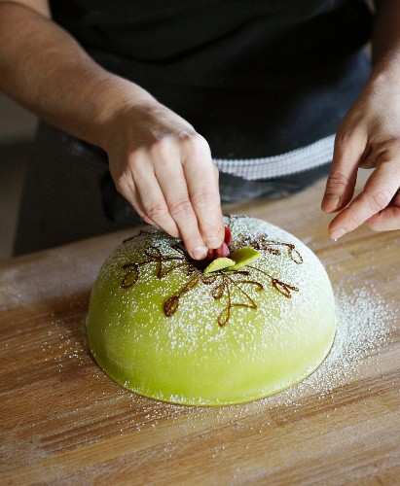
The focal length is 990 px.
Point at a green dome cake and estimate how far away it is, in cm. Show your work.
Pixel: (211, 317)
Edge pixels: (87, 325), (334, 309)
Span in the image = sqrt((334 - 87)^2 + (325 - 309)^2) = 248 px
Actual span ≈ 22.0 cm
Depth = focal length * actual span / span in the image = 990 * 22.0 / 248 = 87.8 cm
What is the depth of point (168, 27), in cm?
109.0
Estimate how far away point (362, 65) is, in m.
1.20
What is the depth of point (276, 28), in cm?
110.1
